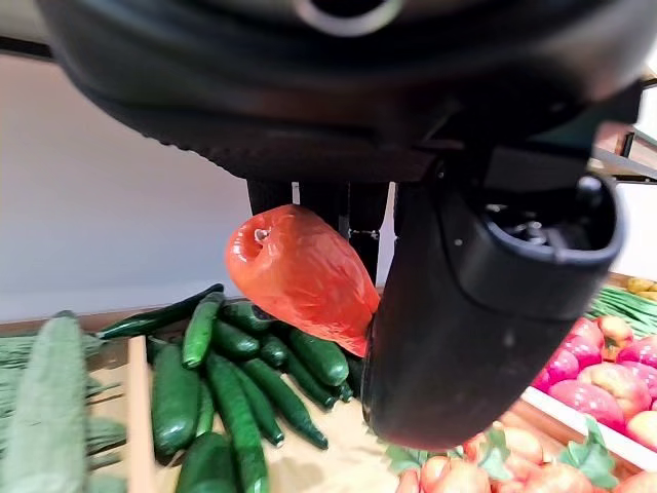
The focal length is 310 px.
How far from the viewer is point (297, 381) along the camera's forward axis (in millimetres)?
413

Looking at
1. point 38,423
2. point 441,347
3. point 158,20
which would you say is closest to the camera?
point 158,20

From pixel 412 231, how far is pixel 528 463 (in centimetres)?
28.4

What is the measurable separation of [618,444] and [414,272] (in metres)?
0.355

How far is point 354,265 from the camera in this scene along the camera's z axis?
99mm

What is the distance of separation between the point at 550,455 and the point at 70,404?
1.366 ft

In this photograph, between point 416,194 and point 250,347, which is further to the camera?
point 250,347

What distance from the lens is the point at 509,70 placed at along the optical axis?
0.140 ft

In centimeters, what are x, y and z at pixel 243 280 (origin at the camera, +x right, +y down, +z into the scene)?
(-3.2, 0.7, 9.8)

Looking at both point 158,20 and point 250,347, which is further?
point 250,347

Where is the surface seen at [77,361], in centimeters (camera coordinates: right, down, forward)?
(-27.4, 10.2, 31.5)

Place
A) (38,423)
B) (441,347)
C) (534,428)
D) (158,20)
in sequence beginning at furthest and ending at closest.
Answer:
(534,428) → (38,423) → (441,347) → (158,20)

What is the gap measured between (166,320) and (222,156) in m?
0.464

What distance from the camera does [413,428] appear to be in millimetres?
79

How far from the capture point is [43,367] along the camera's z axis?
298mm

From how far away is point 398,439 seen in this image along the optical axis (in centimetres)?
8.5

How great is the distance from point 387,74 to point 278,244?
0.061 meters

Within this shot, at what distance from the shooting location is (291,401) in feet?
1.172

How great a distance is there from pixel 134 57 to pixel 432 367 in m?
0.073

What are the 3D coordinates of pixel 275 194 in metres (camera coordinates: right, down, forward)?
(-0.028, -0.027, 0.126)

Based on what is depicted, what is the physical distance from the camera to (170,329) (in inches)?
18.02

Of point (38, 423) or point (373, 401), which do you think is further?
point (38, 423)

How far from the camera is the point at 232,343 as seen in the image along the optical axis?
41.2 cm
